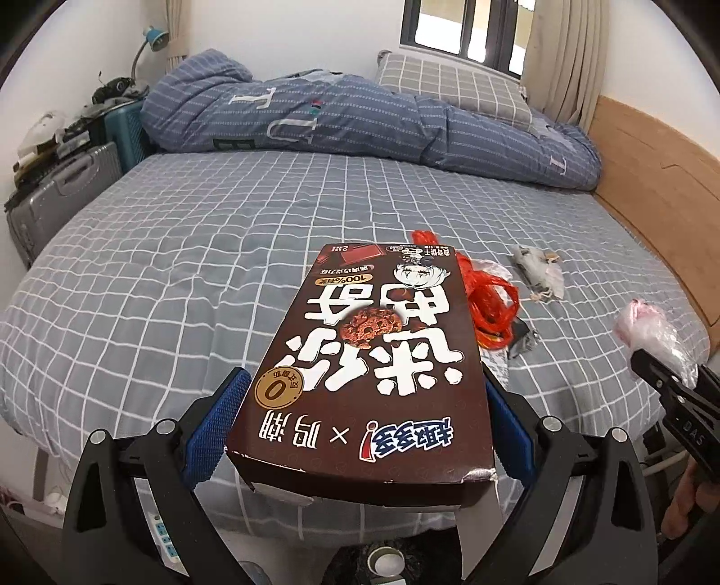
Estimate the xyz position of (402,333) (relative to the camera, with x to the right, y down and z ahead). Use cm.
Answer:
(1.9, 1.6, 11.3)

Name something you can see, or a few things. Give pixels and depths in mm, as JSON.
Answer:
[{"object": "brown cookie box", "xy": [364, 360], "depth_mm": 103}]

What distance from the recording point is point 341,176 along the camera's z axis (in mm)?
630

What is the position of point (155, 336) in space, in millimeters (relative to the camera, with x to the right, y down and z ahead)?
(-214, 43, 235)

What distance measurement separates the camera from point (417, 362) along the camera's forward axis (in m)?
0.100

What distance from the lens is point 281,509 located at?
159mm

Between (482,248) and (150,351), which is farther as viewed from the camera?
(482,248)

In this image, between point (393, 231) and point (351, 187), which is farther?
point (351, 187)

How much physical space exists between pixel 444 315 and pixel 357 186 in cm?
52.9

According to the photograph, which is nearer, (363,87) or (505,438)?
(505,438)

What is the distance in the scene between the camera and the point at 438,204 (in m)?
0.563

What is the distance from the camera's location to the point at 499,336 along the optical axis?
272 millimetres

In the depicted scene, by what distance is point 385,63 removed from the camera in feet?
2.691

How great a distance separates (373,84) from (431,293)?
0.860 metres

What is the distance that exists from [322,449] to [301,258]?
30.0cm

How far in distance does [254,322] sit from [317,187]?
0.387 m

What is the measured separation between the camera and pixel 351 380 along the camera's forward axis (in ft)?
0.314

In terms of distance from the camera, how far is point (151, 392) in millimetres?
197
